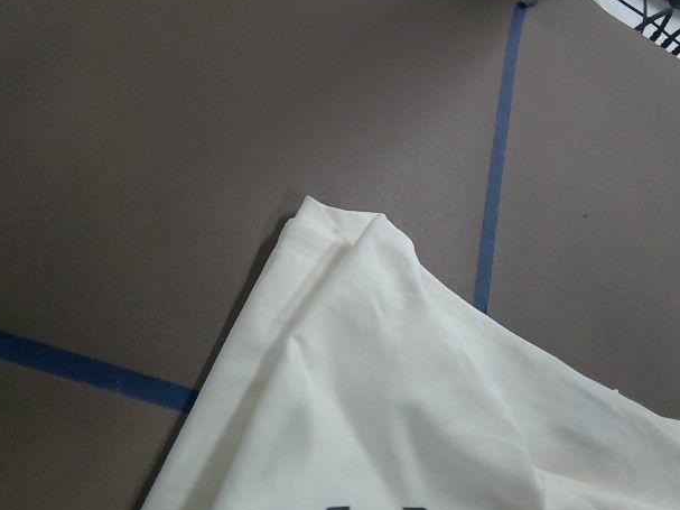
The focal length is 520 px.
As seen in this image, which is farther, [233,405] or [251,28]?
[251,28]

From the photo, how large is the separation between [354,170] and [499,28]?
7.20 inches

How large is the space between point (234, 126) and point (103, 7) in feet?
0.288

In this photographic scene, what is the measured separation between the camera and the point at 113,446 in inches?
7.94

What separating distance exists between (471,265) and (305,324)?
0.357ft

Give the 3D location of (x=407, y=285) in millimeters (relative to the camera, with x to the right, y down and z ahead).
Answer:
(36, 16, 278)

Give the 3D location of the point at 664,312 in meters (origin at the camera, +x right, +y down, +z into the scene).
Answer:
(0.218, 0.038, 0.348)

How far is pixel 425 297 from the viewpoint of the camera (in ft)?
0.916

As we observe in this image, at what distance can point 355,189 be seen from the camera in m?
0.285

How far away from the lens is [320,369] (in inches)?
9.59

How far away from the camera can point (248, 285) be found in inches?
9.61

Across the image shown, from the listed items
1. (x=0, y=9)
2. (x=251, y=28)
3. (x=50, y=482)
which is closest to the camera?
(x=50, y=482)

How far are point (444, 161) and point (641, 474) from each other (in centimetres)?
21.2

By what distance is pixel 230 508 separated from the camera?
0.687 ft

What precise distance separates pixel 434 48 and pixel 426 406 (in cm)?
23.0

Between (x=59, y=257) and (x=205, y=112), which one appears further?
(x=205, y=112)

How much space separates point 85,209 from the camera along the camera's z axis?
227 millimetres

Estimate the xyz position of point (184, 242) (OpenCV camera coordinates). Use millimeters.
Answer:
(-71, -6, 239)

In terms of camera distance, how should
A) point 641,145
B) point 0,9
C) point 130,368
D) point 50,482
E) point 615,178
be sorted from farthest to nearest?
point 641,145
point 615,178
point 0,9
point 130,368
point 50,482

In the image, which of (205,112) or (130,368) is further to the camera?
(205,112)

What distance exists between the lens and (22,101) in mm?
232

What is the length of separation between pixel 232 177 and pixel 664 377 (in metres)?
0.291

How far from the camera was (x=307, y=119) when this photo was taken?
0.288 m
